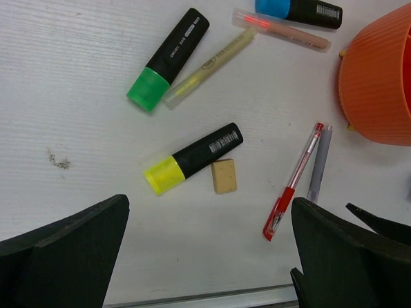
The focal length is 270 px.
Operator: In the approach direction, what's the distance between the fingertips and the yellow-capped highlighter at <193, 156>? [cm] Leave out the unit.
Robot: 9.2
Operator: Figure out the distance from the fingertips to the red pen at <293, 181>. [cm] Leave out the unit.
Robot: 18.7
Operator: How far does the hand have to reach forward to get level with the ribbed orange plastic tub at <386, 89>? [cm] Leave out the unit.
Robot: 13.1
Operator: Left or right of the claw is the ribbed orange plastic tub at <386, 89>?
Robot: right
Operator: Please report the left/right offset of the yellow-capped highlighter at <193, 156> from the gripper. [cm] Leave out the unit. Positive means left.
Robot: 1.9
